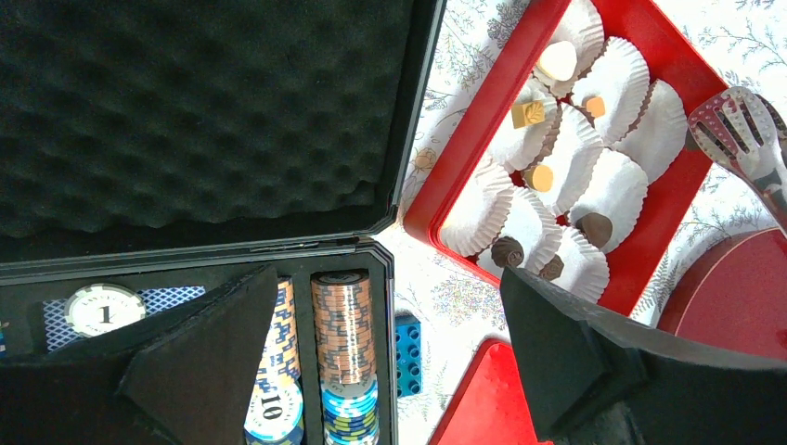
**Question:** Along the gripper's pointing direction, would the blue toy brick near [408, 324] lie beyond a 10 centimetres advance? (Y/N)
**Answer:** N

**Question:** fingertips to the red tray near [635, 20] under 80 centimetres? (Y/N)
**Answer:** Y

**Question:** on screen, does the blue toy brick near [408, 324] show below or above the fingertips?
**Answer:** below

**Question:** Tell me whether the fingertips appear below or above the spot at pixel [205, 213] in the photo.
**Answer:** below

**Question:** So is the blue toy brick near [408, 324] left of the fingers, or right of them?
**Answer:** right

